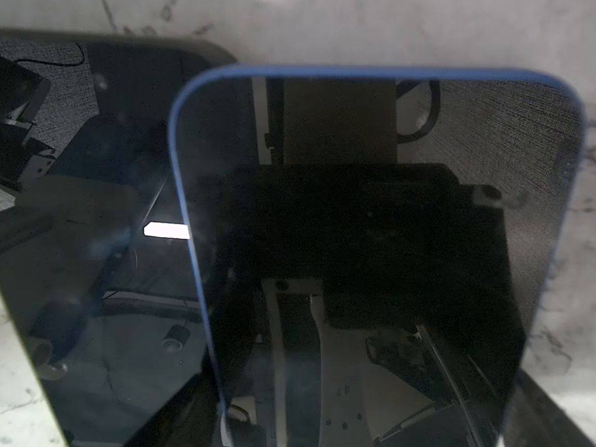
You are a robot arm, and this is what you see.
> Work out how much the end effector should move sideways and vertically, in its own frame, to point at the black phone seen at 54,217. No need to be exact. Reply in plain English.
To center the black phone seen at 54,217 on the tool axis, the gripper moves 3 inches to the left and 2 inches up.
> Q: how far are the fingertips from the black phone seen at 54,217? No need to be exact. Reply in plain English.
The distance separating the black phone seen at 54,217 from the fingertips is 3 inches.
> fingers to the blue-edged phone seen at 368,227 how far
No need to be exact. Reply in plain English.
The gap between the jaw tips and the blue-edged phone seen at 368,227 is about 2 inches.
